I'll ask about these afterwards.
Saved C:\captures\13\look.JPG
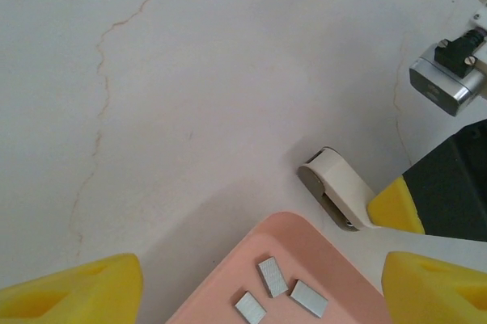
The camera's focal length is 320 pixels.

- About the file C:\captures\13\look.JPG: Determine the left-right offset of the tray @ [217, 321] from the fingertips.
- left: 2.6 cm
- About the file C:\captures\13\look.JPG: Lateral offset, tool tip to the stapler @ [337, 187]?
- right: 5.4 cm
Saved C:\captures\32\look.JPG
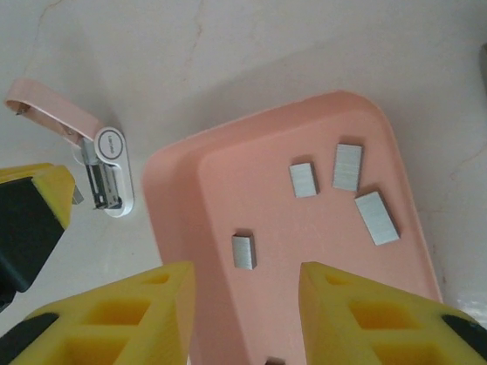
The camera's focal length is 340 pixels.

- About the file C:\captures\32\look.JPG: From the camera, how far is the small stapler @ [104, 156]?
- 23.4 cm
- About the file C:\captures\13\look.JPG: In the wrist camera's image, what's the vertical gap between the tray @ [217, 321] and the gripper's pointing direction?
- down: 10.3 cm
